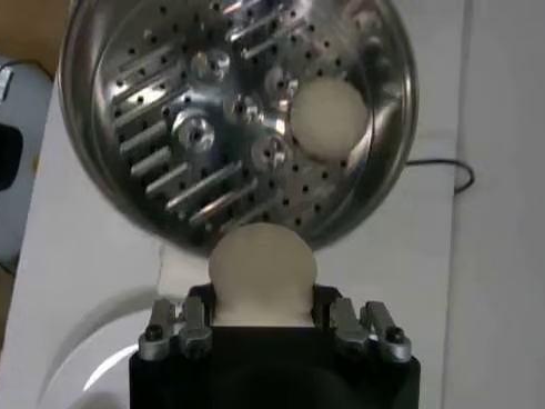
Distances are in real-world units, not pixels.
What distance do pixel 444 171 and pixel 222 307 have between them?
45.3 centimetres

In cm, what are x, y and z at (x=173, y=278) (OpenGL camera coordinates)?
(-7.7, -5.7, -27.9)

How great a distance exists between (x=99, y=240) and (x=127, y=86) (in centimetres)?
21.4

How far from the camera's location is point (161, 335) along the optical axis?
148 mm

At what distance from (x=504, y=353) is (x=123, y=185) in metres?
0.54

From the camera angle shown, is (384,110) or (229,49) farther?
(229,49)

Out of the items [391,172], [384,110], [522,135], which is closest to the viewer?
[391,172]

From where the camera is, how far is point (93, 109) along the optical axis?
32.4 cm

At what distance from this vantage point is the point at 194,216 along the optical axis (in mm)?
343

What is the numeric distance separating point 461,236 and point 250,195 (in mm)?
350

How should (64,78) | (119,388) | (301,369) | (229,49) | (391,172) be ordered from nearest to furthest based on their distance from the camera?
(301,369)
(64,78)
(391,172)
(229,49)
(119,388)

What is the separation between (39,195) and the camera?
1.475ft

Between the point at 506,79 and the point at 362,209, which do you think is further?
the point at 506,79

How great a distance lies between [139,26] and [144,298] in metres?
0.32

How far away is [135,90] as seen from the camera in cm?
34.3

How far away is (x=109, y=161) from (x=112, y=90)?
0.07 m

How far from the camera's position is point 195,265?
28.1cm

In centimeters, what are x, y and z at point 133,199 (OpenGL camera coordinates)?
(-12.6, 0.5, -32.3)

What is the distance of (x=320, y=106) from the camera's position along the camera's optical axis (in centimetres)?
33.7

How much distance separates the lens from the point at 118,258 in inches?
18.07

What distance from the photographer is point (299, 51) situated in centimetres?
38.1

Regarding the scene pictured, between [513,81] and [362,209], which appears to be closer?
[362,209]

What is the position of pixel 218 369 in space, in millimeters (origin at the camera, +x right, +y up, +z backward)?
(-21, -62, -137)
